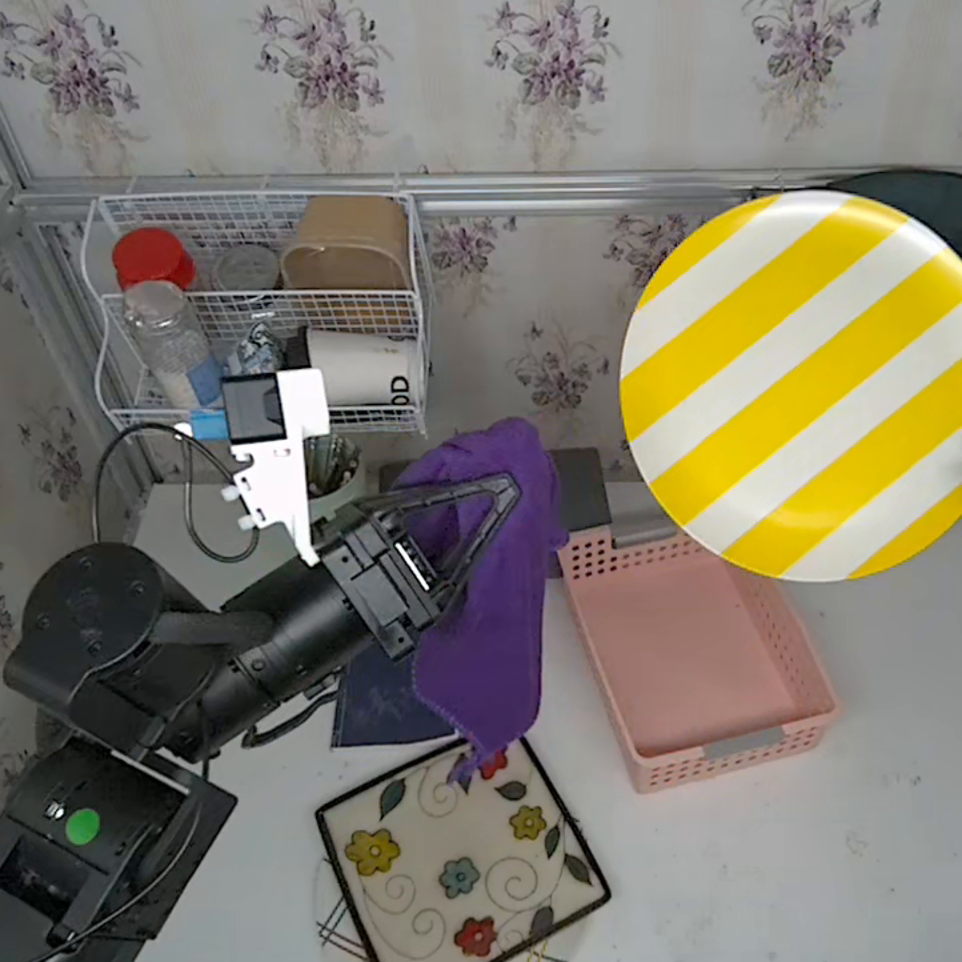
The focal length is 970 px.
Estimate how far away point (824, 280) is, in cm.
63.8
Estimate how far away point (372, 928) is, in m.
0.85
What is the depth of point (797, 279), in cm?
63.7
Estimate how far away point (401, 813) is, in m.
0.93
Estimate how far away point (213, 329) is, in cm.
96.4
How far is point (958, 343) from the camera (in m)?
0.64
